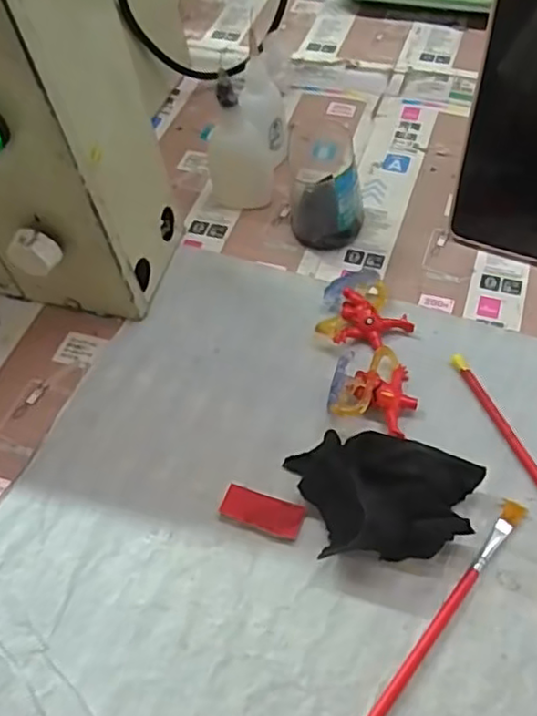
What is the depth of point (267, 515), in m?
0.34
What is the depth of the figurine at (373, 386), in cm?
37.4
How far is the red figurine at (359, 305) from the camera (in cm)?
41.0
